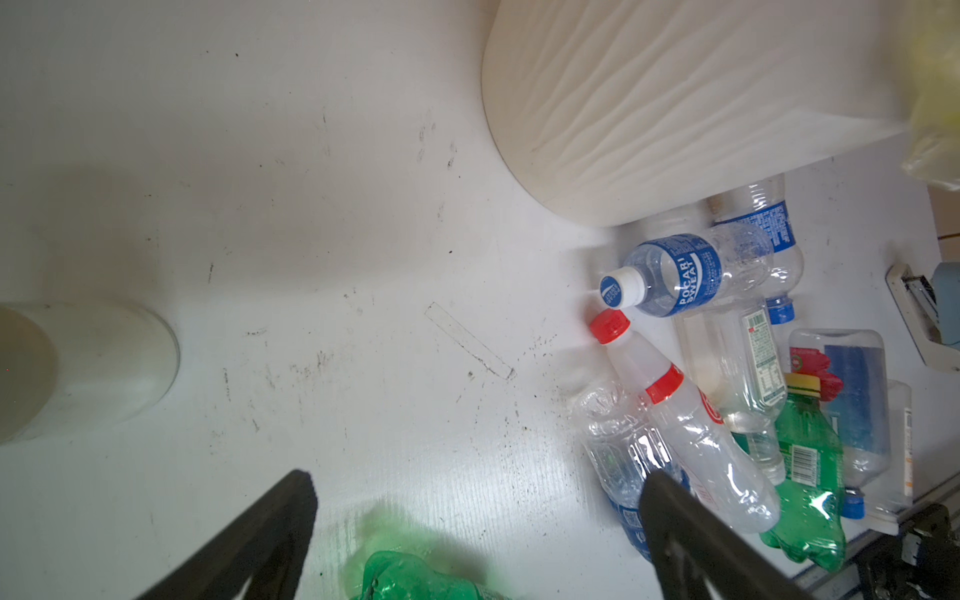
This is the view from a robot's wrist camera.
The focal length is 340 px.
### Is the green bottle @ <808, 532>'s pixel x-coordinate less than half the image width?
no

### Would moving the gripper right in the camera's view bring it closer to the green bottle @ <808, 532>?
yes

